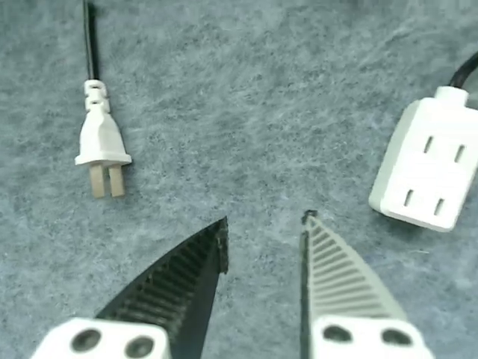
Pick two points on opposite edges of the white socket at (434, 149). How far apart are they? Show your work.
Physical size ~ 5.6 cm
Edges: (407, 222), (458, 88)
Apparent size = sqrt((458 - 407)**2 + (222 - 88)**2) = 143 px
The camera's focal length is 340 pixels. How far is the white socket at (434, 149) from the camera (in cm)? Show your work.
Depth = focal length * physical size / apparent size = 340 * 5.6 / 143 = 13.3 cm
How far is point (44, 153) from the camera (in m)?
0.17
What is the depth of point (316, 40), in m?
0.15
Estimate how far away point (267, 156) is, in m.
0.15
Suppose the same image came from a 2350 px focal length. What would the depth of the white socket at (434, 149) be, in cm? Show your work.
Depth = focal length * physical size / apparent size = 2350 * 5.6 / 143 = 92.0 cm
